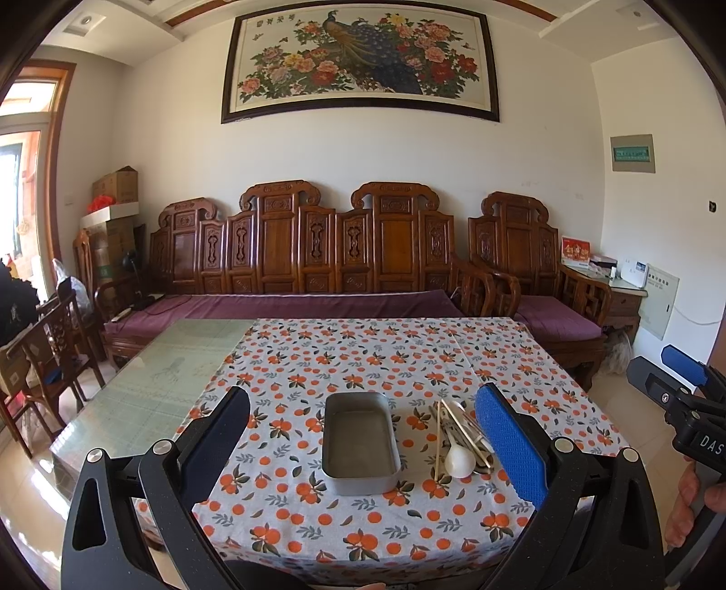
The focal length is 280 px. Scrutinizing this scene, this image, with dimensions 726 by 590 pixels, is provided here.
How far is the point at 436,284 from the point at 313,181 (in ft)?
3.189

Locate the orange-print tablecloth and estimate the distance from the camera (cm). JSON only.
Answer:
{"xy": [363, 359], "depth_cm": 76.4}

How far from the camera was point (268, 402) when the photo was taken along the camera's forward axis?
0.584 m

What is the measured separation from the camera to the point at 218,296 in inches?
61.97

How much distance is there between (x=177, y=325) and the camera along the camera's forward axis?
3.089 feet

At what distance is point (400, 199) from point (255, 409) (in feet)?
4.563

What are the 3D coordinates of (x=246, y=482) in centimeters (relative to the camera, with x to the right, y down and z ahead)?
(-19.8, 29.7, 37.9)

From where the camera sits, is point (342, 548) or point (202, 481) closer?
point (202, 481)

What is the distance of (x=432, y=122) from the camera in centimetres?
140.3

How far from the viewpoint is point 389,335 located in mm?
893

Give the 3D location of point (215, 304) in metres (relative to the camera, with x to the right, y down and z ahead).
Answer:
(-0.848, -0.026, 1.454)

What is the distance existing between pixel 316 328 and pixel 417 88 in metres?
1.550

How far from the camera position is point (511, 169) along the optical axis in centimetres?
147.9

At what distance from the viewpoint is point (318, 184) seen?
1557mm

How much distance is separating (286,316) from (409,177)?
3.521 ft

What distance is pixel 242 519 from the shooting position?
1.015ft

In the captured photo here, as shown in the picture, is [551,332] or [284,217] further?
[284,217]
